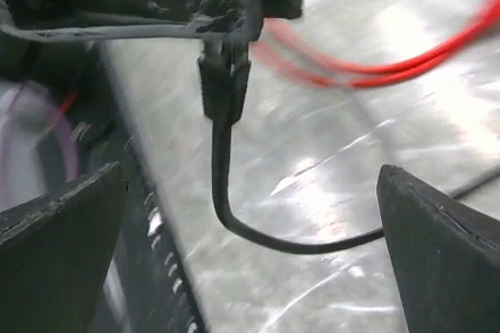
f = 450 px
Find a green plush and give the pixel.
I don't see any green plush in this image.
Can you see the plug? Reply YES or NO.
YES
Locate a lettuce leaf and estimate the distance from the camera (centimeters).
I can't tell, because I don't see any lettuce leaf.
